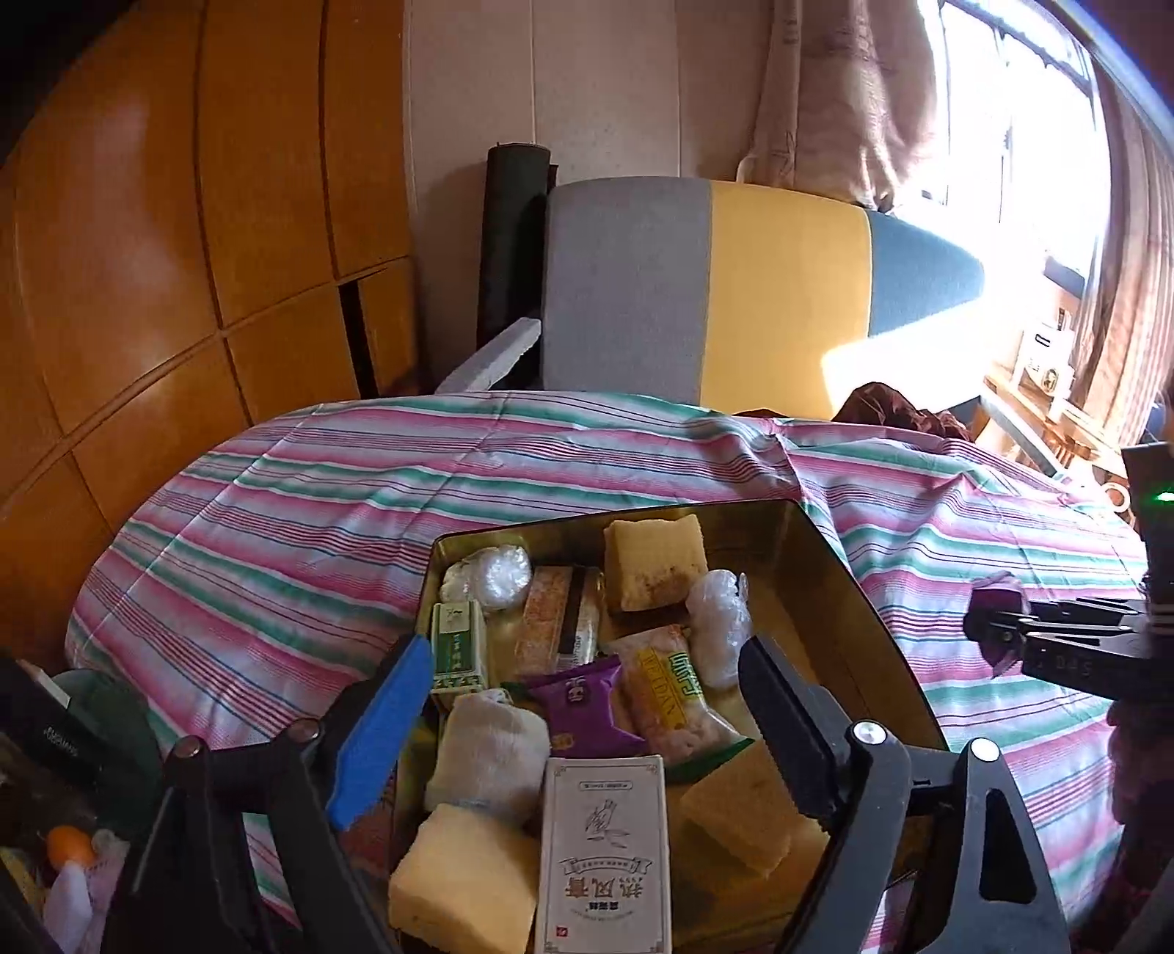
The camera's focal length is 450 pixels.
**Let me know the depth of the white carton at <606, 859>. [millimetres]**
Around 141 mm.

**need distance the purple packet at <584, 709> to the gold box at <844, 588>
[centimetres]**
Close to 18.8 cm.

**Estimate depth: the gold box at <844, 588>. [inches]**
The gold box at <844, 588> sits about 10.4 in away.

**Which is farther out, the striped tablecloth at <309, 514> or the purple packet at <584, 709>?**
The striped tablecloth.

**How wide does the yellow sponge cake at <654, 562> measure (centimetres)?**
That'd be about 7.3 cm.

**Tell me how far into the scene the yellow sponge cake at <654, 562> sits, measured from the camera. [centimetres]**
That's 29.6 cm.

